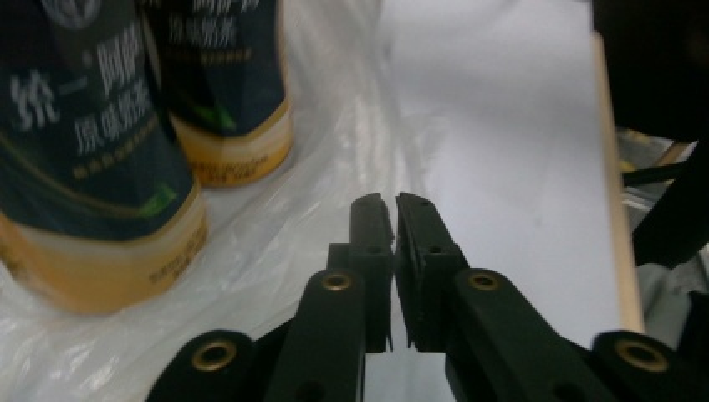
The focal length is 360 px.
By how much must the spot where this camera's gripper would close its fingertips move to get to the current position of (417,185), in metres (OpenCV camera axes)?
(0.021, -0.015, 0.064)

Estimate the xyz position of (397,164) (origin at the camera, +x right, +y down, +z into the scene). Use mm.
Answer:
(21, -18, 185)

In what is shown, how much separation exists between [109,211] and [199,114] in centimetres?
5.1

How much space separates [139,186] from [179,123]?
0.046 m

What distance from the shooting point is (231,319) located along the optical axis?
0.124 m

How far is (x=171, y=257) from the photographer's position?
0.118 metres

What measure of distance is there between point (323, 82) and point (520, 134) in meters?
0.121

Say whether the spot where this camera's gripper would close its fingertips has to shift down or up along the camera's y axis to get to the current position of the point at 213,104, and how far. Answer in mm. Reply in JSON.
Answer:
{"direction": "up", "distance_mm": 41}

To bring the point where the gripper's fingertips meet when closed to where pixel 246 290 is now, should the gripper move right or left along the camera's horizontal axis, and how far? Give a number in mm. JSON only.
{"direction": "left", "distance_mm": 49}

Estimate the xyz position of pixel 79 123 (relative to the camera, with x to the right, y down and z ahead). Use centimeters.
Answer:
(-5.6, -1.6, 7.3)

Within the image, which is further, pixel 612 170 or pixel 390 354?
pixel 612 170

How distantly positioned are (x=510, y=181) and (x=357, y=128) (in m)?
0.086

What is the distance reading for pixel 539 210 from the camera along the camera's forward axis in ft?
0.592

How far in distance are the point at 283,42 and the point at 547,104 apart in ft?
0.611

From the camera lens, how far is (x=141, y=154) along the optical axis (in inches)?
3.61

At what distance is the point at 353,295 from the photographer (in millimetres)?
66

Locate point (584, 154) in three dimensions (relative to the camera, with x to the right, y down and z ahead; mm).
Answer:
(136, -27, 213)

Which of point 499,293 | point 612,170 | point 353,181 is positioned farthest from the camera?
point 612,170

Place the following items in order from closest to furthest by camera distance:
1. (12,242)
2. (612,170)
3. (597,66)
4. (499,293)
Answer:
(499,293), (12,242), (612,170), (597,66)

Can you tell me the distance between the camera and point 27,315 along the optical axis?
0.113 metres

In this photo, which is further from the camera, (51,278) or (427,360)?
(427,360)

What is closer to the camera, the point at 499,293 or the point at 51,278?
the point at 499,293

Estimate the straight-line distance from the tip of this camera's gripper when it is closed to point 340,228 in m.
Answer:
0.044

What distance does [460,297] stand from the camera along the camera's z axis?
6.5cm

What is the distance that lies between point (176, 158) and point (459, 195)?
0.413 feet

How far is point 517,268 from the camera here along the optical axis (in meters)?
0.157

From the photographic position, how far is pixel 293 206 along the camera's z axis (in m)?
0.157
